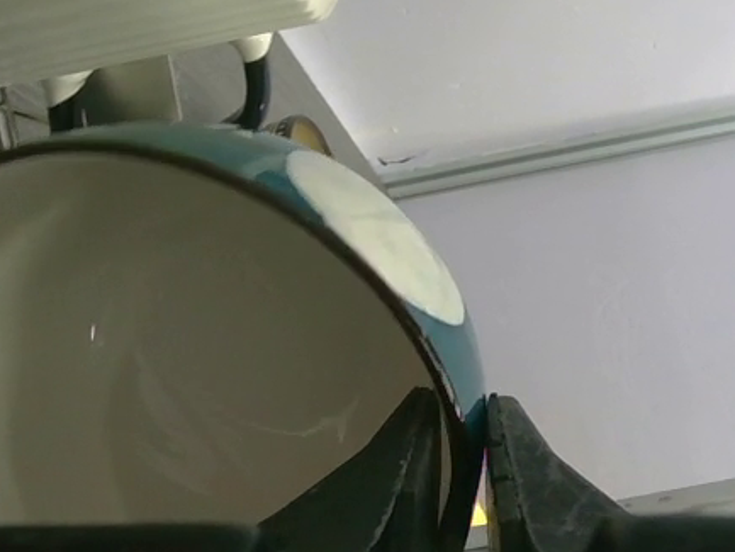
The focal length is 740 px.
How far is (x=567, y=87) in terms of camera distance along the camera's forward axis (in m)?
0.801

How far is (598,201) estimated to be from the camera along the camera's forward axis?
3.026 ft

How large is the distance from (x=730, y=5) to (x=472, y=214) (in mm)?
397

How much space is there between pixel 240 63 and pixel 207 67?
0.176 ft

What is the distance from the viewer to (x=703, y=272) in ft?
2.833

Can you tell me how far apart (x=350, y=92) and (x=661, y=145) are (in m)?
0.414

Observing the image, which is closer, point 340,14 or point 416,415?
point 416,415

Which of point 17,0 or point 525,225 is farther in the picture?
point 525,225

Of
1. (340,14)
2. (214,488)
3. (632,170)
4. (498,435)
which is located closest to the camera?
(498,435)

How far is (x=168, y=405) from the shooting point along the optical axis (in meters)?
0.174

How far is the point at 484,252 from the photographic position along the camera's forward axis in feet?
3.111

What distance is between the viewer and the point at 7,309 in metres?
0.162

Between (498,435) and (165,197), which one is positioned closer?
(498,435)

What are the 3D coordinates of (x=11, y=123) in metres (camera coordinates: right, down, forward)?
(-0.124, -0.053, 0.282)

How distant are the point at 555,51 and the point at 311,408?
25.70 inches

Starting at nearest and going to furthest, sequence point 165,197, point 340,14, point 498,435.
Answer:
point 498,435
point 165,197
point 340,14

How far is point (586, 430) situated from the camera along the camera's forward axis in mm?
857

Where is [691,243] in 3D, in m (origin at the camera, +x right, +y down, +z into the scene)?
(0.406, -0.042, 0.876)

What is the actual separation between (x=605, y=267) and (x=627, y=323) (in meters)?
0.077

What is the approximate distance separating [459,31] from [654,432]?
19.99 inches

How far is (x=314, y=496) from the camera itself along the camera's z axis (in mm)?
95

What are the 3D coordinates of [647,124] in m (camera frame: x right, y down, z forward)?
(0.353, -0.191, 0.897)

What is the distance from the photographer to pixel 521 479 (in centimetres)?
9.6
